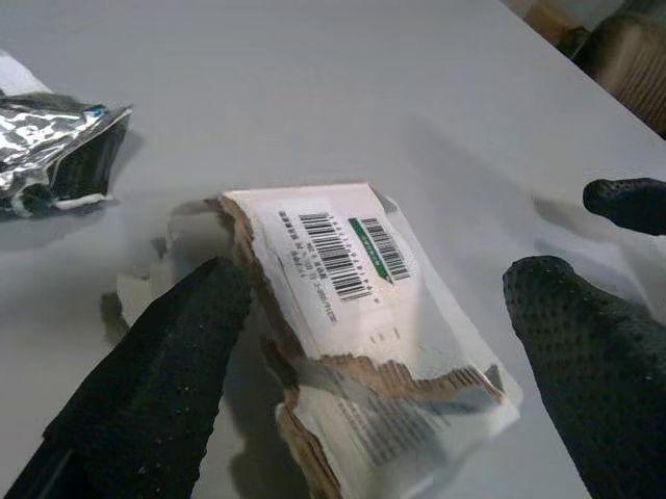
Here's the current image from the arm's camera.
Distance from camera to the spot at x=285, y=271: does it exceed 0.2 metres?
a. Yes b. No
b
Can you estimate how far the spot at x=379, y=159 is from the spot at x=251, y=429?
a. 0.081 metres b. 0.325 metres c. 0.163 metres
c
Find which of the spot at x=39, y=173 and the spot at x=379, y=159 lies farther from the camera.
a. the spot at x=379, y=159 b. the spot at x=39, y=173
a
